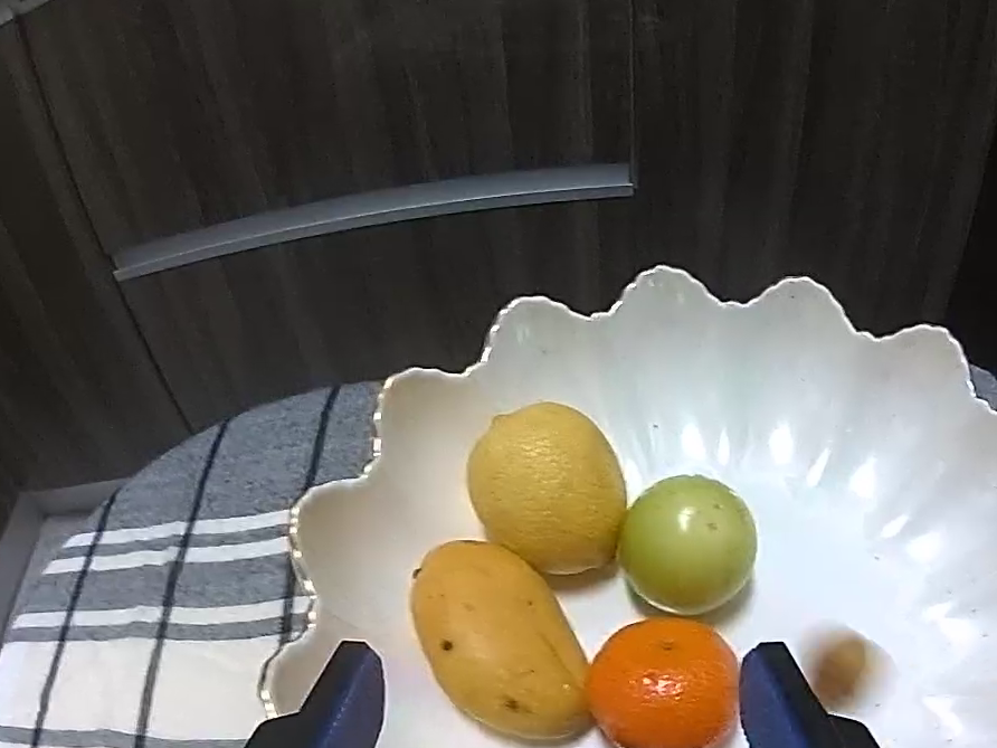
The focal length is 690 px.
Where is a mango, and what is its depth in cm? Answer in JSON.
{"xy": [496, 652], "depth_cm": 20.4}
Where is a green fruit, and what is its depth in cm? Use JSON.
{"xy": [686, 543], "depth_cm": 22.0}
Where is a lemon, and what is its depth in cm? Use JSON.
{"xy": [548, 485], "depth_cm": 22.8}
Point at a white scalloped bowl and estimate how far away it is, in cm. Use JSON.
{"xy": [883, 400], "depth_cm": 26.6}
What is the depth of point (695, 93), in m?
0.59
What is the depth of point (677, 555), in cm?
22.1
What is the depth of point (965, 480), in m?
0.24
